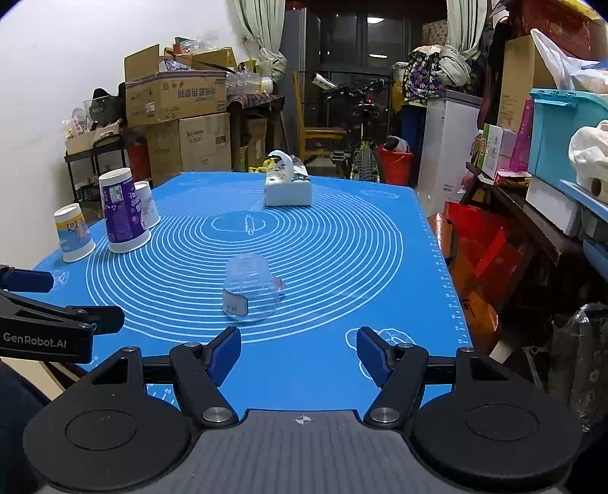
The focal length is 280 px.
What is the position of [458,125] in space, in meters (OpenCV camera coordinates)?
(0.832, -0.759, 1.225)

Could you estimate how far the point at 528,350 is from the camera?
42.1 centimetres

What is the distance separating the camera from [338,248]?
1.359 feet

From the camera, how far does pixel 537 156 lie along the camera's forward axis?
1.851ft

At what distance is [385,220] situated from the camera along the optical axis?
506 millimetres

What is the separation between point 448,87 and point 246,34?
1609 mm

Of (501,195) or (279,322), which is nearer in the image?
(279,322)

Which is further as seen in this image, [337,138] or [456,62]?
[337,138]

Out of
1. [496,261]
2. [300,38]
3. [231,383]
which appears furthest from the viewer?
[300,38]

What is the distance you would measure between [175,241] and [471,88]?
230.4cm

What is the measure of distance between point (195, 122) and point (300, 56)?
5.248ft

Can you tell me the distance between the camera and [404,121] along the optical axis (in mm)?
2164

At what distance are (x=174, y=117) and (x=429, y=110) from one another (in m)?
1.59

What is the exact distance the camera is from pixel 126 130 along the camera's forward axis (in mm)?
1067

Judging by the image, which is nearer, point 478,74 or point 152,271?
point 152,271

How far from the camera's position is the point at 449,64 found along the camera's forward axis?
1388 millimetres

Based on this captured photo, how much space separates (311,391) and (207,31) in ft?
7.64

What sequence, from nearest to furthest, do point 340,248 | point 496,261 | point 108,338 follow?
point 108,338
point 340,248
point 496,261

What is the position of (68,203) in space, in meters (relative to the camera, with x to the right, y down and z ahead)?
(-1.250, -0.338, 1.094)

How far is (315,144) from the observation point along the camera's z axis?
2.31m

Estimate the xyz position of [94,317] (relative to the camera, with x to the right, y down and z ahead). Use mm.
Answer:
(-127, 30, 135)

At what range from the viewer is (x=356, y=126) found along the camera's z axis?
158.7 centimetres

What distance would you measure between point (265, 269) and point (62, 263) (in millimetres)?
394
